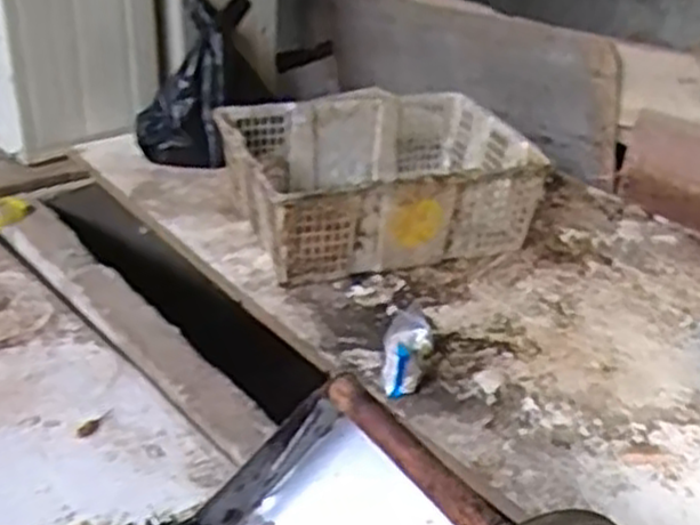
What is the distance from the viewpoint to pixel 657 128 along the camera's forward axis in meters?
1.586

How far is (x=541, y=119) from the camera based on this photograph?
175.3cm

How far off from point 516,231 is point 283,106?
17.80 inches

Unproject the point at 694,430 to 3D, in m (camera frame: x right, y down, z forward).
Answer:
(0.434, 0.212, 1.063)

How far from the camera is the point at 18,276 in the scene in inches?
53.30

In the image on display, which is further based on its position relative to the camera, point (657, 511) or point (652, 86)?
point (652, 86)

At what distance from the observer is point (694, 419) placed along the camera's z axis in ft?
3.554

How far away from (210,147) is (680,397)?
0.961 m

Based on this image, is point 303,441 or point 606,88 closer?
point 303,441

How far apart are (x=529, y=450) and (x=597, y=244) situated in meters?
0.569

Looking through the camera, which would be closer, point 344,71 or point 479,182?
point 479,182

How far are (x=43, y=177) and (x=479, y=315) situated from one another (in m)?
0.879

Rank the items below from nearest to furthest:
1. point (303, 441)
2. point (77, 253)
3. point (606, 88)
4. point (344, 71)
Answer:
point (303, 441) → point (77, 253) → point (606, 88) → point (344, 71)

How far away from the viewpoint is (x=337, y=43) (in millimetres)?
2186

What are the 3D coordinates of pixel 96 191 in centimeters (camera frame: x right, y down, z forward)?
(-47.4, -13.3, 165.3)

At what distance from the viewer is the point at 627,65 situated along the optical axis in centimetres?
156.9

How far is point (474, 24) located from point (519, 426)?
3.488 feet

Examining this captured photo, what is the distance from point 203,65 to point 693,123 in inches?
34.91

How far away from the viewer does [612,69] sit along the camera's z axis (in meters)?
1.599

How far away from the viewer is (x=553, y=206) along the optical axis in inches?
63.14

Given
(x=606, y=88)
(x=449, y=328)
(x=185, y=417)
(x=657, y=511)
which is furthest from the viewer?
(x=606, y=88)

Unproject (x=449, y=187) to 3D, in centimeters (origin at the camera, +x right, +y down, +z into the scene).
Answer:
(15.2, -11.4, 132.2)

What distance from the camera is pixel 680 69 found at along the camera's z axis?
1.488 meters
